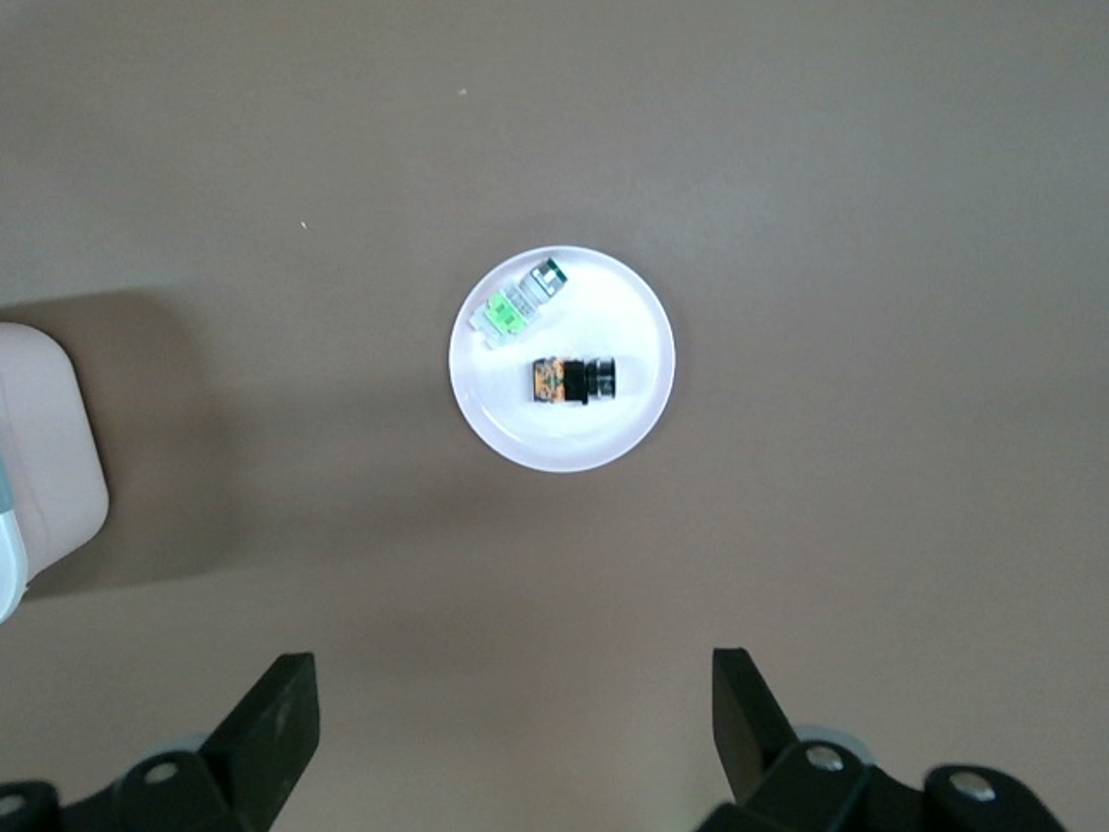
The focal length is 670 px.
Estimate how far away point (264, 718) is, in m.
0.12
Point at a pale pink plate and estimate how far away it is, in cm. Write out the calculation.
Position in the image: (591, 444)
Edge pixels: (449, 359), (674, 359)
Size in pixels = 674 - 449 = 225 px
Physical size ≈ 18.5 cm
Distance from the camera = focal length · physical size / size in pixels = 670 · 18.5 / 225 = 55.1 cm
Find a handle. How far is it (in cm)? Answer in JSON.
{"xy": [37, 468], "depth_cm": 48.9}
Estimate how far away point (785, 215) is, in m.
0.54
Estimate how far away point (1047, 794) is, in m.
0.63
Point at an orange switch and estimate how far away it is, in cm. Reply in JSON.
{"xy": [577, 377], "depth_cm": 53.5}
